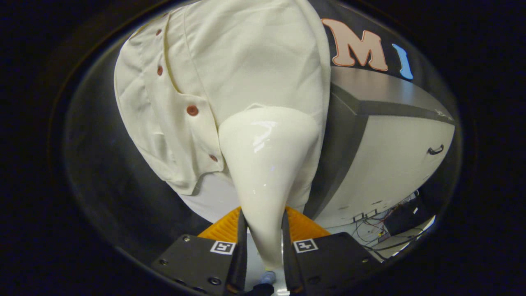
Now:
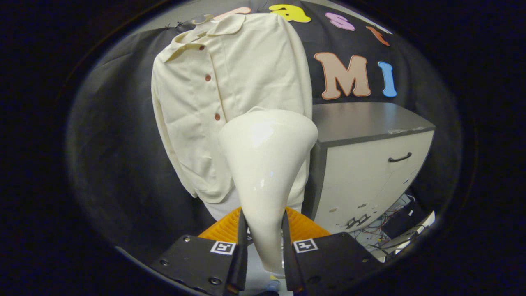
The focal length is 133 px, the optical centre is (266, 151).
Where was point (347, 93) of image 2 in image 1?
[362, 63]
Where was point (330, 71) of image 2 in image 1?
[342, 38]
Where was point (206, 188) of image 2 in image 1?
[174, 177]
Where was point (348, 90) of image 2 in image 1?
[363, 60]
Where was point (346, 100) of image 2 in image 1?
[361, 68]
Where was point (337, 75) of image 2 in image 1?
[350, 43]
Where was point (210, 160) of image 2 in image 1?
[167, 140]
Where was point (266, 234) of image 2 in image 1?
moved
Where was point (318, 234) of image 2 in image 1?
on the gripper
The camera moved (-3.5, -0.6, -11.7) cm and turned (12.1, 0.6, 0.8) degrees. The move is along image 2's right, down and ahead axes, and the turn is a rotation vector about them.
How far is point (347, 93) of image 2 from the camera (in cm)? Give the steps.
In image 1: (362, 63)
Lens distortion: too large to triangulate
Depth by eye ≈ 47.7 cm
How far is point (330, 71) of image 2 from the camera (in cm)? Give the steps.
In image 1: (342, 38)
Lens distortion: too large to triangulate
Depth by eye ≈ 42.1 cm
